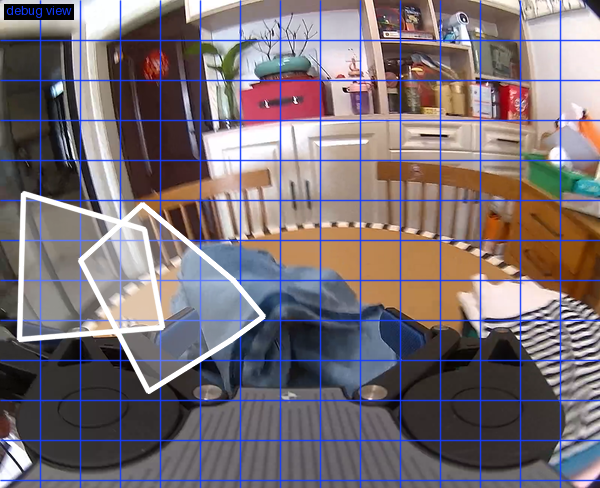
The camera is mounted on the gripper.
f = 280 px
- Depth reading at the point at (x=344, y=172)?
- 4.3 ft.
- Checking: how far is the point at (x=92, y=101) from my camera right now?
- 4.7 ft.
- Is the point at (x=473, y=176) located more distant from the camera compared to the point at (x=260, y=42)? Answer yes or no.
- No.
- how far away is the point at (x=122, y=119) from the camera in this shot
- 5.5 ft.
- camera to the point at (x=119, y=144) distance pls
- 5.8 ft.
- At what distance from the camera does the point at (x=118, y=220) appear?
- 6.3 ft.
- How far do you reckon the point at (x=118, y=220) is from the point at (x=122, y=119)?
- 2.7 ft.
